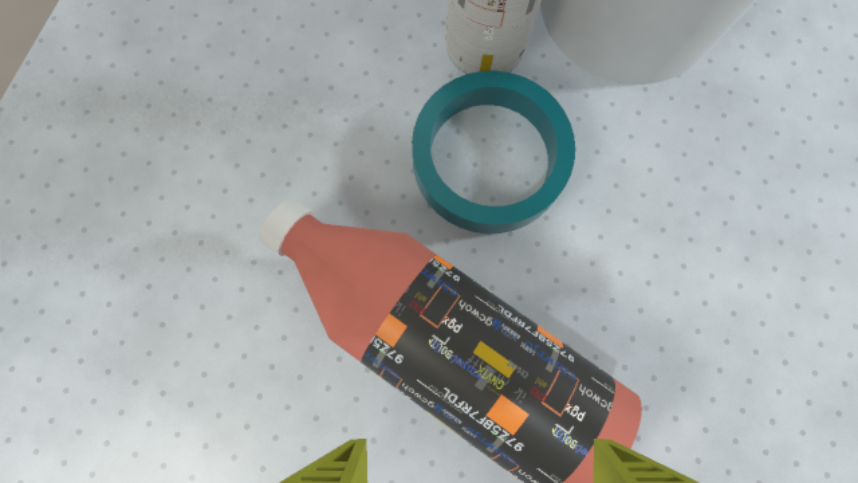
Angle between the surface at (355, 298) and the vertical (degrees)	73
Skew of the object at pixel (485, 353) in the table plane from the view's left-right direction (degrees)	35
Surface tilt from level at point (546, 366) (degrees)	28
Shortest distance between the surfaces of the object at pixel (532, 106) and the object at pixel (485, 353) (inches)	1.1
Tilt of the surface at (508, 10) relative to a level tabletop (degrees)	90
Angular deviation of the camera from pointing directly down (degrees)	12
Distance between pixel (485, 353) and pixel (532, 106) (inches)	6.4
